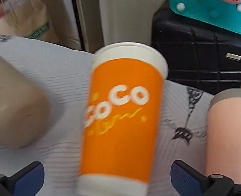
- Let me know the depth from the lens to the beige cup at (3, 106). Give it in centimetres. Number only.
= 19.7
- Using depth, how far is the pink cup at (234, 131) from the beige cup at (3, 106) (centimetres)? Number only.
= 21.3
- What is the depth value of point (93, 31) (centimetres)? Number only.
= 127.8
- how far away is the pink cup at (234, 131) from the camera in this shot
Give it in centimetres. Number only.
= 19.4
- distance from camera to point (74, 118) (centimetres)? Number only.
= 26.9
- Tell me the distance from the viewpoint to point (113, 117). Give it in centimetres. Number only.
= 18.9
